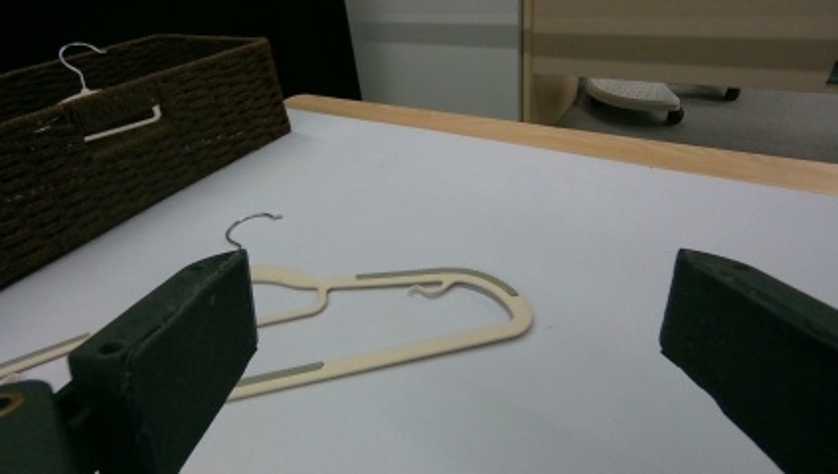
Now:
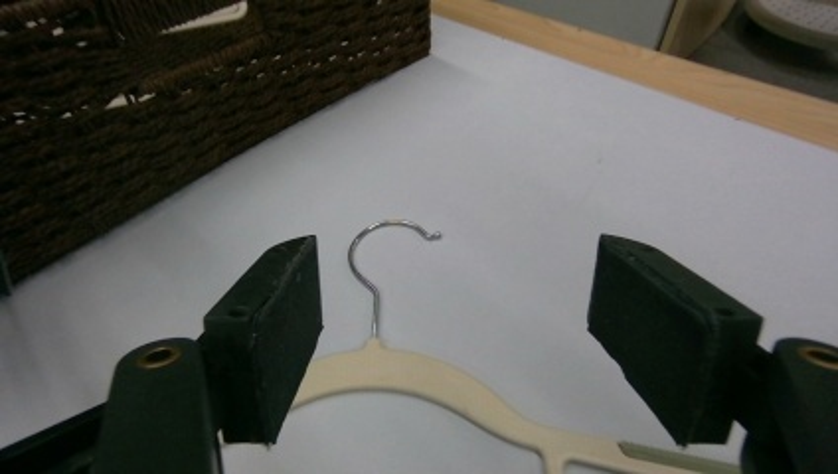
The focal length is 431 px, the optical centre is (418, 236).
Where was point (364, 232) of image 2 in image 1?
[236, 222]
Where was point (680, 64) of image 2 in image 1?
[453, 116]
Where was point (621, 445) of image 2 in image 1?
[357, 275]
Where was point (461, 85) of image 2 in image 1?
[308, 145]
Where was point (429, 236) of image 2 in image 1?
[274, 217]
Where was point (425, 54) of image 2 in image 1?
[288, 131]
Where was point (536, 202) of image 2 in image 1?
[340, 192]
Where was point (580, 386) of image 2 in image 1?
[344, 261]
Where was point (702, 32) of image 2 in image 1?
[557, 109]
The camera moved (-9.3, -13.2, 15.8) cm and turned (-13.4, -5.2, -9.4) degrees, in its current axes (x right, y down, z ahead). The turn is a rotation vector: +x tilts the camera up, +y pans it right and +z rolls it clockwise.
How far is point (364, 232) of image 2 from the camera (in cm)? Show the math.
Match in image 1: (236, 222)
Lens distortion: small
Corrected for the turn = (236, 222) rotated by (13.4, 5.2, 9.4) degrees = (287, 94)
Shift in y = 94 − 232 = -138 px
Pixels from centre = 94 − 236 = -142 px
Depth = (focal length × move down − pixels from centre × move ahead) ÷ shift = (431 × (-13.2) − (-142) × 15.8) ÷ (-138) = (-5689.2 − (-2243.6)) ÷ (-138) = -3445.6 ÷ (-138) = 25.0 cm
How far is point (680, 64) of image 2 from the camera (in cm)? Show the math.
Match in image 1: (453, 116)
Lens distortion: small
Corrected for the turn = (453, 116) rotated by (13.4, 5.2, 9.4) degrees = (529, 7)
Shift in x = 529 − 680 = -151 px
Pixels from centre = 529 − 418 = 111 px
Depth = (focal length × move right − pixels from centre × move ahead) ÷ shift = (431 × (-9.3) − 111 × 15.8) ÷ (-151) = (-4008.3 − 1753.8) ÷ (-151) = -5762.1 ÷ (-151) = 38.2 cm
